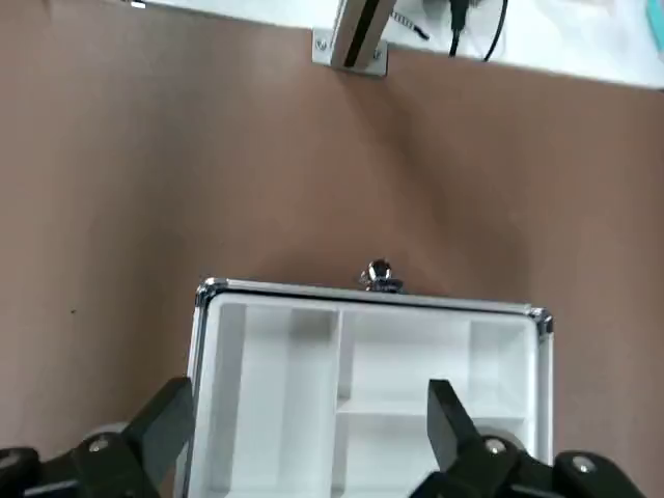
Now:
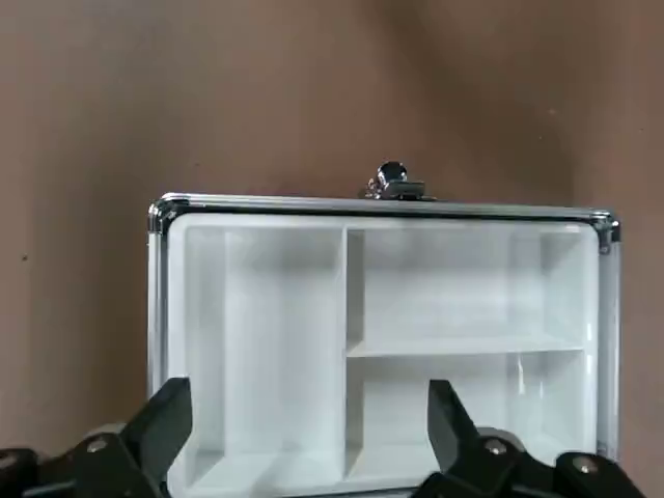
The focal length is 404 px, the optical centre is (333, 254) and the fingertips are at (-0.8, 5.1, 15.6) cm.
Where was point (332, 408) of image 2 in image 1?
[322, 456]
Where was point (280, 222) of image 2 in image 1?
[292, 303]
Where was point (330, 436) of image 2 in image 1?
[319, 480]
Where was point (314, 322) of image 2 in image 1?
[312, 383]
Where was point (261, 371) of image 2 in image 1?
[267, 422]
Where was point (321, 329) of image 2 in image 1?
[317, 389]
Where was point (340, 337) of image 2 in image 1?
[332, 396]
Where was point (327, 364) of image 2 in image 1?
[320, 418]
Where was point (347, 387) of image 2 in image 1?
[335, 438]
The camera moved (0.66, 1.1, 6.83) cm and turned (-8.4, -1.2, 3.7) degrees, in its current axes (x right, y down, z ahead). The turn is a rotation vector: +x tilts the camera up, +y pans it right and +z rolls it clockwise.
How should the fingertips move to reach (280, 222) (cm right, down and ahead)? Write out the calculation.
Match in image 1: (292, 303)
Lens distortion: small
Corrected for the turn = (292, 303) rotated by (8.4, 1.2, -3.7) degrees = (302, 246)
Disparity in y = 246 - 222 = 24 px
Pixels from centre = 246 - 254 = -8 px
Depth = (focal length * move down - pixels from centre * move ahead) / disparity = (404 * 1.1 - (-8) * 6.83) / 24 = (444.4 - (-54.64)) / 24 = 499.04 / 24 = 20.8 cm
Right of the camera = (x - centre x) * depth / focal length = (280 - 333) * 20.8 / 404 = -2.7 cm
Down from the camera = (y - centre y) * depth / focal length = (222 - 254) * 20.8 / 404 = -1.6 cm
Offset = (right, down, depth) - fingertips = (-2.7, -1.6, 20.8) - (-0.8, 5.1, 15.6) = (-1.9, -6.7, 5.2) cm
Between the fingers? no
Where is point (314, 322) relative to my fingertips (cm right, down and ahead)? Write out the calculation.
Match in image 1: (312, 383)
Lens distortion: small
Corrected for the turn = (312, 383) rotated by (8.4, 1.2, -3.7) degrees = (327, 321)
Disparity in x = 327 - 314 = 13 px
Pixels from centre = 327 - 333 = -6 px
Depth = (focal length * move right - pixels from centre * move ahead) / disparity = (404 * 0.66 - (-6) * 6.83) / 13 = (266.64 - (-40.98)) / 13 = 307.62 / 13 = 23.7 cm
Right of the camera = (x - centre x) * depth / focal length = (314 - 333) * 23.7 / 404 = -1.1 cm
Down from the camera = (y - centre y) * depth / focal length = (322 - 254) * 23.7 / 404 = 4.0 cm
Offset = (right, down, depth) - fingertips = (-1.1, 4.0, 23.7) - (-0.8, 5.1, 15.6) = (-0.3, -1.1, 8.1) cm
Between the fingers? no
